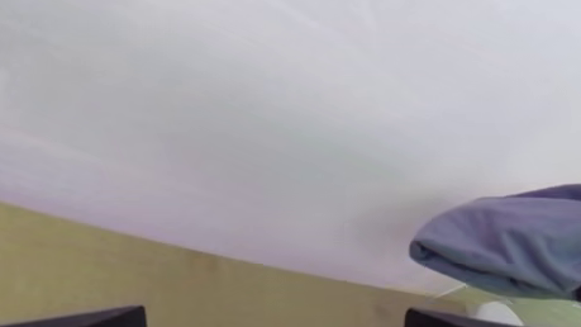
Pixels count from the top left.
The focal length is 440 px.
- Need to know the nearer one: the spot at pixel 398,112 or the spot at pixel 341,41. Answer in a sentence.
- Of the spot at pixel 398,112 and the spot at pixel 341,41, the one in front from the camera's view is the spot at pixel 341,41.
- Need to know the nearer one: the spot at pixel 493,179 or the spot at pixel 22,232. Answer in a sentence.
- Of the spot at pixel 493,179 and the spot at pixel 22,232, the one in front from the camera's view is the spot at pixel 22,232.
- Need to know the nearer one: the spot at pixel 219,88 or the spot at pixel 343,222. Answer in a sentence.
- Of the spot at pixel 219,88 and the spot at pixel 343,222, the one in front from the camera's view is the spot at pixel 219,88.
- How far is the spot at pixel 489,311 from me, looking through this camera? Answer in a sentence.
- The camera's distance to the spot at pixel 489,311 comes out to 585 millimeters.
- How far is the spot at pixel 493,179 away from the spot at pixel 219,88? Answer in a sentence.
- The real-world distance between the spot at pixel 493,179 and the spot at pixel 219,88 is approximately 471 millimeters.
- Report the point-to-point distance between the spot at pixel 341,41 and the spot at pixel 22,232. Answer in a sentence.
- distance from the spot at pixel 341,41 to the spot at pixel 22,232 is roughly 352 millimeters
